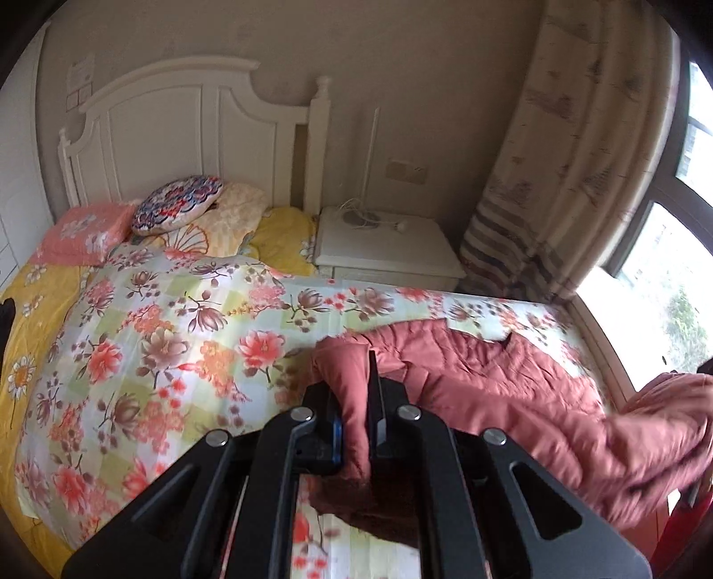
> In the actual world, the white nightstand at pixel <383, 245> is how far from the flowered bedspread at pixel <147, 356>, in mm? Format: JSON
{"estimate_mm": 830}
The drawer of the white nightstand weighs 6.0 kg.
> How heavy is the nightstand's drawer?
6.0 kg
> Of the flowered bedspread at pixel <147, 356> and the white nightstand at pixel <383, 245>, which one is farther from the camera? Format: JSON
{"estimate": "white nightstand"}
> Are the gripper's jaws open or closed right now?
Partly closed, around fabric
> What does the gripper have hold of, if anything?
A pink padded jacket
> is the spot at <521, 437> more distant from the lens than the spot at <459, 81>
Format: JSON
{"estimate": false}
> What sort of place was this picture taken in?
It is a bedroom, with a bed covered in floral bedding next to a window.
